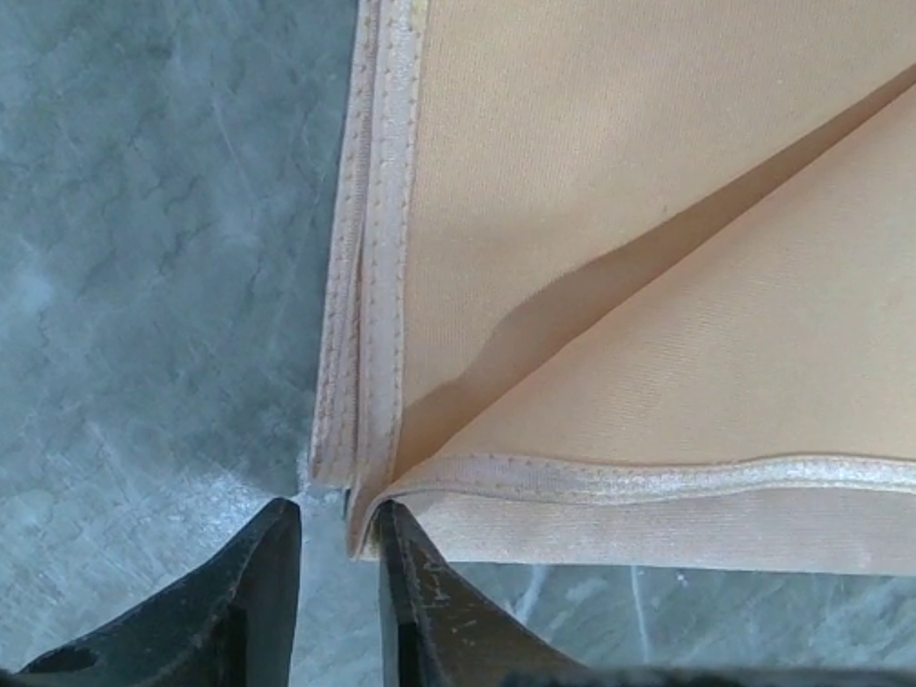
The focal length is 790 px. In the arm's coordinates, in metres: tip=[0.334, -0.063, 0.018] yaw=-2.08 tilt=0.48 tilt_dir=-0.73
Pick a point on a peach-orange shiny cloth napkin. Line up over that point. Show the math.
Peach-orange shiny cloth napkin: at (731, 329)
Spot straight below the gripper: (333, 489)
Error right in the picture ≈ 0.077 m
Error up in the picture ≈ 0.032 m
Picture right, in the arm's axes = (cos(yaw), sin(yaw)) = (cos(-2.08), sin(-2.08)) = (-0.487, -0.873)
Picture up, in the arm's axes = (-sin(yaw), cos(yaw)) = (0.873, -0.487)
Move = error right × picture right + error up × picture up = 0.077 × (-0.487, -0.873) + 0.032 × (0.873, -0.487) = (-0.010, -0.083) m
Goal = tip + move = (0.334, -0.063) + (-0.010, -0.083) = (0.324, -0.146) m
Distance to move = √((-0.010)² + (-0.083)²) = 0.084 m
Lined up before the move (within 0.02 m)? 0.084 ≥ 0.02, so no
